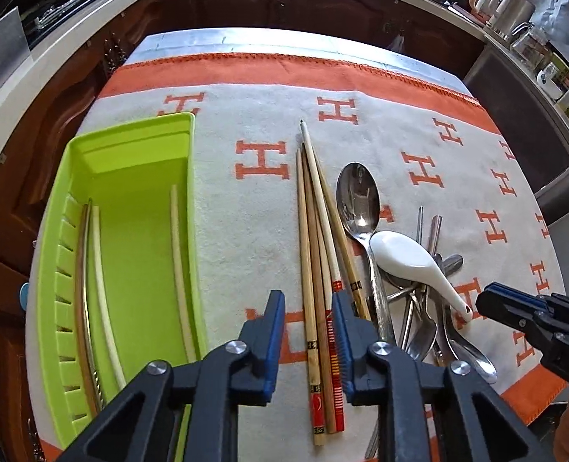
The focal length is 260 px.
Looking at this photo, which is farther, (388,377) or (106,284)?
(106,284)

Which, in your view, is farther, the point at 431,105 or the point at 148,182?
the point at 431,105

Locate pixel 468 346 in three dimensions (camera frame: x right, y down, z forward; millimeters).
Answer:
(154, 98, 164)

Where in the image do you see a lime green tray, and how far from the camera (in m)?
[132, 128], 0.172 m

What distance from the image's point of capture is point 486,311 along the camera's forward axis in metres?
0.13

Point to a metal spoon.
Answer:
(358, 196)

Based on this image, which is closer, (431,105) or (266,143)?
(266,143)

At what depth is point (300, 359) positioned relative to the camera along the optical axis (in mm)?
160

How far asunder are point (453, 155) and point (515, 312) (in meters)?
0.24

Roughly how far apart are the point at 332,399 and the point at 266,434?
0.167 ft

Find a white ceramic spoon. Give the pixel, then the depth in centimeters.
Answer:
[407,255], 18.6 centimeters

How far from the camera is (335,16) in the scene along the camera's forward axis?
61.0cm

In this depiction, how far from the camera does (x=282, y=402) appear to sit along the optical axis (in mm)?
146

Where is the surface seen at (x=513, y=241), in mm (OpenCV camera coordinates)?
(288, 12, 236)

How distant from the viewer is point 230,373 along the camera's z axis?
0.224 ft

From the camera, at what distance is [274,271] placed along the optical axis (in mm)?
185

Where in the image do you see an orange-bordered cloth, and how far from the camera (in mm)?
(390,85), 321 mm

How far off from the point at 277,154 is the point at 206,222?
3.54 inches

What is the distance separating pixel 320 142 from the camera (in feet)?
0.80

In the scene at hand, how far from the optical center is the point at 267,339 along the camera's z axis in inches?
3.33

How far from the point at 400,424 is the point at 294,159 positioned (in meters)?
0.22
